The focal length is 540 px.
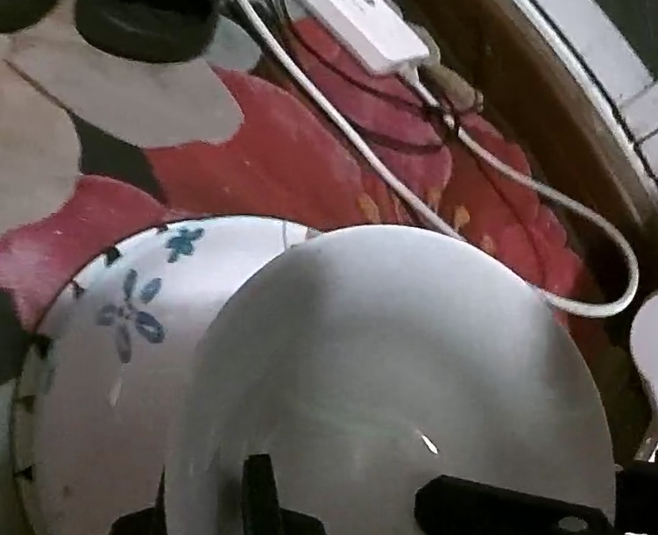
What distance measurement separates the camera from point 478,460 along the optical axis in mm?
144

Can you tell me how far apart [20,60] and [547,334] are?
0.968 ft

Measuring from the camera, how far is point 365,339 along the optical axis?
0.449 feet

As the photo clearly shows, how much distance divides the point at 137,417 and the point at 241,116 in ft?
0.694

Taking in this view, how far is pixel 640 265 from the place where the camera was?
1.693ft

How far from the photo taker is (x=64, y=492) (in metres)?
0.148

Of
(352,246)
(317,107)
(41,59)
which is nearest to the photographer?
(352,246)

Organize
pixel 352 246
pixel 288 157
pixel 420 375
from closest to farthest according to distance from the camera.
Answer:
pixel 352 246 → pixel 420 375 → pixel 288 157

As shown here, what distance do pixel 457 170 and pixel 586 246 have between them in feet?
0.676

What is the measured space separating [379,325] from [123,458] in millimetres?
108

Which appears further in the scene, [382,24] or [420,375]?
[382,24]

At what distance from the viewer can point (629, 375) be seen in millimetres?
493

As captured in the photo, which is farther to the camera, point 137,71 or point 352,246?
point 137,71

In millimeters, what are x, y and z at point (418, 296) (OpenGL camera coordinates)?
(22, -7, -133)

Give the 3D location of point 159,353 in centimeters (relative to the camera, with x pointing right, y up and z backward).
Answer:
(-6.6, -3.3, -20.3)

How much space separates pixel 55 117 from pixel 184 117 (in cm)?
7.7

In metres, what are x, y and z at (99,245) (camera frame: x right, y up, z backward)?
(-0.107, 0.012, -0.237)

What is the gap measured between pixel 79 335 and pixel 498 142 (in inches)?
18.63

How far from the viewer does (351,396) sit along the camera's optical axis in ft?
0.462

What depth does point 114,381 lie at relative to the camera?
184mm

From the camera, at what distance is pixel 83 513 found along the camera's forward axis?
15.0 centimetres

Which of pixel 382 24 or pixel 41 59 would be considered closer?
pixel 41 59

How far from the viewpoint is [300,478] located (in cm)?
13.3
